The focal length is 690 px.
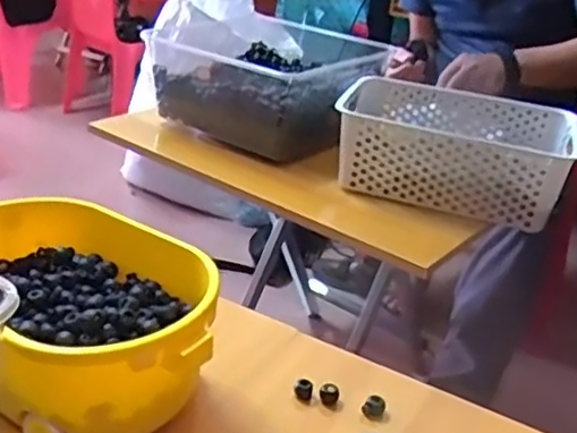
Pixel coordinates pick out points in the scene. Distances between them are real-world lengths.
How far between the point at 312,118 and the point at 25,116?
5.846ft

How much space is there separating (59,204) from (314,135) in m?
0.536

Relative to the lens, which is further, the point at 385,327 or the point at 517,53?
the point at 385,327

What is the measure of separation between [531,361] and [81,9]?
1986 millimetres

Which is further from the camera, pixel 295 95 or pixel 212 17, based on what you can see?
pixel 212 17

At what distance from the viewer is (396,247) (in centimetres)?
81.8

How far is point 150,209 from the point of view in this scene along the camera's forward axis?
205.1cm

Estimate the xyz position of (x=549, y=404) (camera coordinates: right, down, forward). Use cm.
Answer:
(53.4, 38.5, 144.4)

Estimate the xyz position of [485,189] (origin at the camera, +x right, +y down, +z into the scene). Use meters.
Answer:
(0.248, -0.033, 0.882)

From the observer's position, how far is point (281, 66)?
1228 mm

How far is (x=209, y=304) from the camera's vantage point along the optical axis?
0.469 meters

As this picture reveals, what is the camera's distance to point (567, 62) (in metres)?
1.291

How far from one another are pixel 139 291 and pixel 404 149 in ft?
1.533

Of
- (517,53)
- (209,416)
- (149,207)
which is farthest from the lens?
(149,207)

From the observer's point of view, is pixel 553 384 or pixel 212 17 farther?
pixel 212 17

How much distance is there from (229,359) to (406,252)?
0.299 metres

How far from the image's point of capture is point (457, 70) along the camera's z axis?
3.848ft

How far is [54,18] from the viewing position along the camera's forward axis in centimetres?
266.7

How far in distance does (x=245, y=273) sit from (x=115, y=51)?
3.912ft

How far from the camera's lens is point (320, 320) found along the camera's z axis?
5.072 ft

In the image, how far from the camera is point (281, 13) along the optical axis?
1877 mm

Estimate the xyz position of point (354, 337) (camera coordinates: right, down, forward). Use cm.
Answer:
(14.4, 26.5, 153.1)

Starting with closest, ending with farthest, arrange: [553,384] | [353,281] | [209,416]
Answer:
1. [209,416]
2. [553,384]
3. [353,281]
